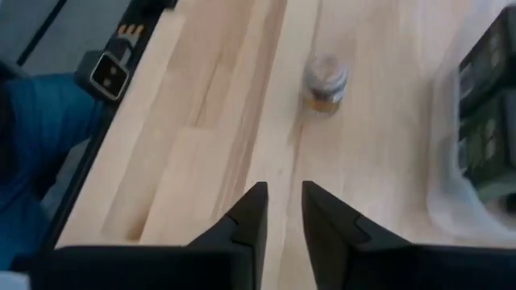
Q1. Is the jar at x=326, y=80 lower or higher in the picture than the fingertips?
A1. The jar at x=326, y=80 is higher in the picture.

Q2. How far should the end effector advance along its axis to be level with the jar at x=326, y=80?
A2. Looks like 0.149 m.

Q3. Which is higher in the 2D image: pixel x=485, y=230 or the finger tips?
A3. In the 2D image, the finger tips appear higher than pixel x=485, y=230.

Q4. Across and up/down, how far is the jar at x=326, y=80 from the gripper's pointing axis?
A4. Move 0.051 m right and 0.028 m up.

